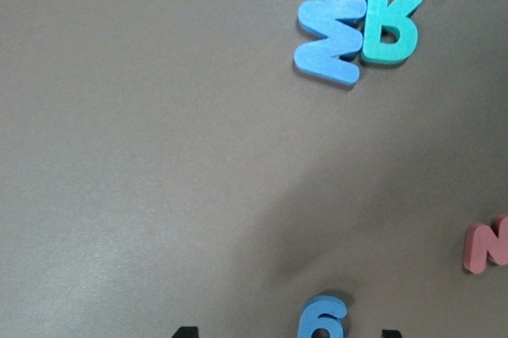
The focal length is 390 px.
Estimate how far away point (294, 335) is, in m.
0.207
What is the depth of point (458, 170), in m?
0.197
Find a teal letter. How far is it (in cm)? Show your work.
Pixel: (391, 19)
Endpoints: (366, 20), (416, 27)
Size in the image = √((416 - 366)² + (27 - 20)²) = 50 px
Physical size ≈ 2.4 cm
Depth = focal length · physical size / size in the image = 390 · 2.4 / 50 = 18.7 cm
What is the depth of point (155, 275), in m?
0.199
